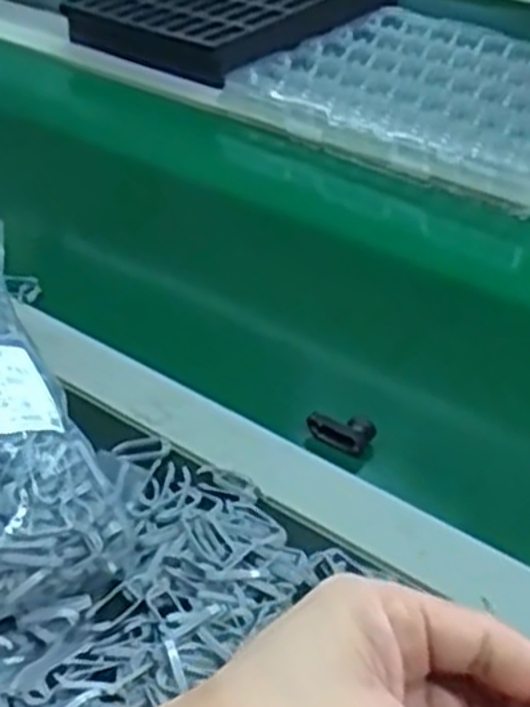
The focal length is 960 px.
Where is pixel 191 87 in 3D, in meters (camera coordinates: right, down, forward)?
(-0.064, -0.224, 0.821)

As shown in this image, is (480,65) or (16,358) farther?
(480,65)

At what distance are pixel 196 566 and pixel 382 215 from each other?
40.5 cm

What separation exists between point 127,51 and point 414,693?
71.1 cm

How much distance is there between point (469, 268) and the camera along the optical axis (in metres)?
0.745

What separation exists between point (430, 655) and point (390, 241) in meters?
0.510

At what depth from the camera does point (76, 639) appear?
411 millimetres

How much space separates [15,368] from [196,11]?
0.573 m

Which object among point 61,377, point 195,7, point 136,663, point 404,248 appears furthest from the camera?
point 195,7

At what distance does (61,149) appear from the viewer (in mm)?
1085

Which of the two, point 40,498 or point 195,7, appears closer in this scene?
point 40,498

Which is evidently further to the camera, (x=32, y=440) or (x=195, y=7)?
(x=195, y=7)

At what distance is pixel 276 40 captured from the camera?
85.7cm

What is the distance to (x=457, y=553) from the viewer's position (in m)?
0.473

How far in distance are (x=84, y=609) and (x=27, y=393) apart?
0.099 m

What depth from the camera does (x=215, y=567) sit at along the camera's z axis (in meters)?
0.440

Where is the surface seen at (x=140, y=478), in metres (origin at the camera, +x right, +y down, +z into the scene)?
(-0.064, 0.065, 0.488)

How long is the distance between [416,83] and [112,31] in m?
0.287

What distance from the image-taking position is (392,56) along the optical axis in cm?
85.5

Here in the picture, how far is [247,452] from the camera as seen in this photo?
0.516 metres

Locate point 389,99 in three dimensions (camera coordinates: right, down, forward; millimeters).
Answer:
(99, -205, 801)

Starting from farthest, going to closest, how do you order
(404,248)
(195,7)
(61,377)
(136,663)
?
(195,7) → (404,248) → (61,377) → (136,663)

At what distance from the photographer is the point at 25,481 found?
1.308 feet
